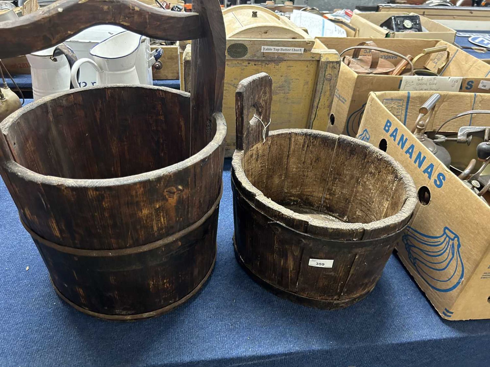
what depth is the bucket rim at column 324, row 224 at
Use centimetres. Roughly 74 cm.
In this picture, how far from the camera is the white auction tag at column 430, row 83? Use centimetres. Roughly 118 cm.
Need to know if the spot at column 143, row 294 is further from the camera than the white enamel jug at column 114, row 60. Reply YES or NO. NO.
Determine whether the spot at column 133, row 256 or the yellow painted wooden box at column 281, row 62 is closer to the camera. The spot at column 133, row 256.
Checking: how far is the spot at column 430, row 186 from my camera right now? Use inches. Roughly 35 in.
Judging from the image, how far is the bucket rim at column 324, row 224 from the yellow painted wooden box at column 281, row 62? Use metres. Roughly 0.50 m.
